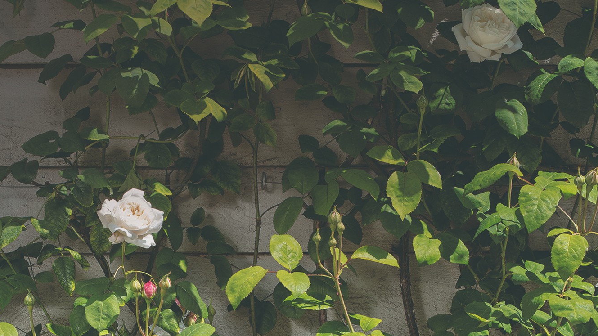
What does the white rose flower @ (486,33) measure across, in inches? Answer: roughly 4.1 inches
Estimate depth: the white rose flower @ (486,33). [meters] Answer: roughly 1.514 meters
